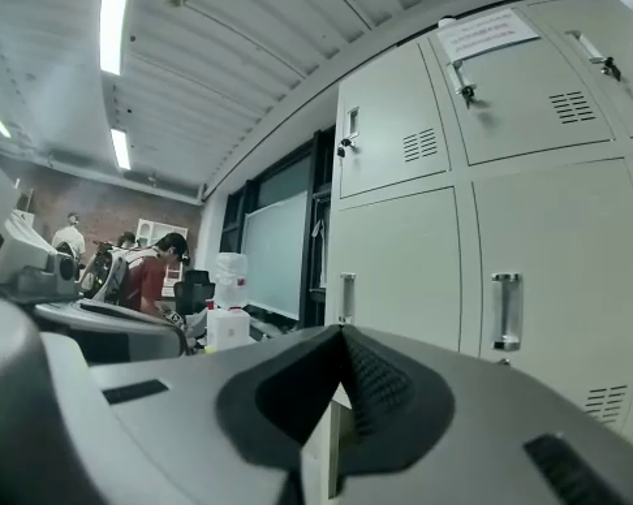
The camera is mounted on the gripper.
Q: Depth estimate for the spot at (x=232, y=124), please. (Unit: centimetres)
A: Approx. 210.6 centimetres
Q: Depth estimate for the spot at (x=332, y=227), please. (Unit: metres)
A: Approx. 0.471 metres
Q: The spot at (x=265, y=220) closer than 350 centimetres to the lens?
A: Yes
